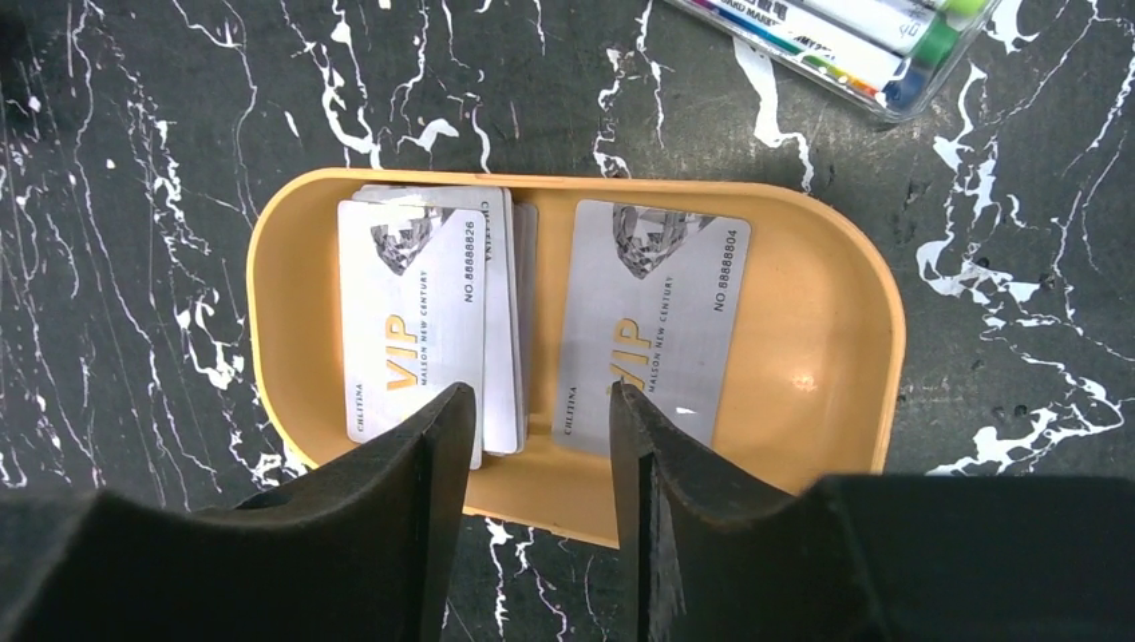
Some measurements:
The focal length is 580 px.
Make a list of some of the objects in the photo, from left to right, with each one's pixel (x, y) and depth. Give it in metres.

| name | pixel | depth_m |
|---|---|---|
| white VIP card | [412, 278] | 0.185 |
| white VIP card | [502, 381] | 0.185 |
| white VIP card | [653, 293] | 0.182 |
| orange plastic tray | [818, 347] | 0.170 |
| clear plastic marker box | [890, 58] | 0.143 |

